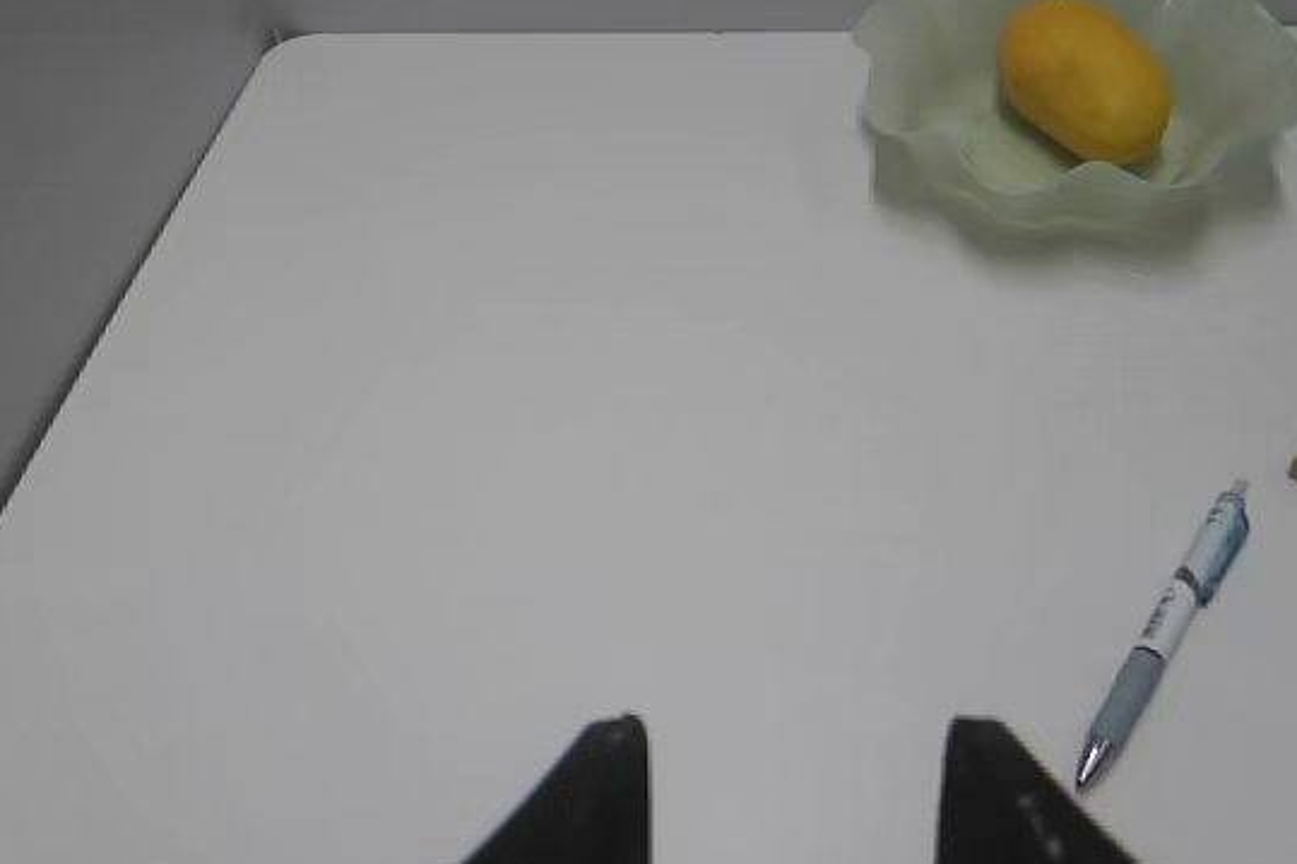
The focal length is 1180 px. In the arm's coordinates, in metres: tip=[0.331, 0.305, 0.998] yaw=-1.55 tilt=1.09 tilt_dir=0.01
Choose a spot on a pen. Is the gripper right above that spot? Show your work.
Pen: pixel (1165, 631)
Spot straight below the gripper: below the picture
Offset right in the picture ≈ 0.138 m
Offset up in the picture ≈ 0.176 m
Picture right, in the arm's axes = (cos(yaw), sin(yaw)) = (cos(-1.55), sin(-1.55)) = (0.021, -1.000)
Picture up, in the arm's axes = (-sin(yaw), cos(yaw)) = (1.000, 0.021)
Move = offset right × picture right + offset up × picture up = 0.138 × (0.021, -1.000) + 0.176 × (1.000, 0.021) = (0.179, -0.134) m
Target = tip + move = (0.331, 0.305) + (0.179, -0.134) = (0.510, 0.171) m
Distance to move = √(0.179² + (-0.134)²) = 0.224 m
Lined up (within 0.02 m)? 0.224 ≥ 0.02, so no
